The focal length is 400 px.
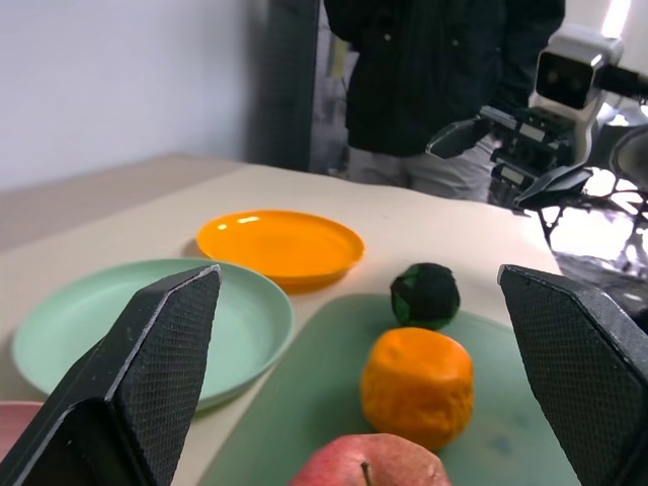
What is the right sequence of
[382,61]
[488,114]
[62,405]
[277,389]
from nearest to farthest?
[62,405]
[277,389]
[488,114]
[382,61]

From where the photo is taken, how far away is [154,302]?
0.07 metres

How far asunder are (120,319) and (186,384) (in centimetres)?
1.9

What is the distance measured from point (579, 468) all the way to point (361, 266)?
405mm

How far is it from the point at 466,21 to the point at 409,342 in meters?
0.85

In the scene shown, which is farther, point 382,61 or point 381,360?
point 382,61

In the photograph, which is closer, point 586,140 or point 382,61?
point 586,140

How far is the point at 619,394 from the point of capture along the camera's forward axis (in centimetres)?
6.2

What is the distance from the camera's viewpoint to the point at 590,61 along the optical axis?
27.1 centimetres

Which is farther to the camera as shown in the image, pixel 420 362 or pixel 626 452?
pixel 420 362

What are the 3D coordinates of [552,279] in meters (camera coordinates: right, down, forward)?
(0.048, 0.007, 0.083)

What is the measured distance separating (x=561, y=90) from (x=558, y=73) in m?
0.01

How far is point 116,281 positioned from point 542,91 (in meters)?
0.39

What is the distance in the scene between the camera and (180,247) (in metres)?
0.47

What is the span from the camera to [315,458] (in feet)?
0.52

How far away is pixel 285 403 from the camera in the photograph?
0.26 meters

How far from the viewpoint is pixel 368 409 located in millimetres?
233

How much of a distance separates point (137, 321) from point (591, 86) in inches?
13.18

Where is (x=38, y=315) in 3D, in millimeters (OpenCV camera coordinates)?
(-211, 53, 292)

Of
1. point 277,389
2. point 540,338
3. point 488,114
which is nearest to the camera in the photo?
point 540,338

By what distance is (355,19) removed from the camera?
2.934ft

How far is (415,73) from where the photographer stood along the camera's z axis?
0.89m

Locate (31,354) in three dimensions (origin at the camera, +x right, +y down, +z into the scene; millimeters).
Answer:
(-192, 72, 258)
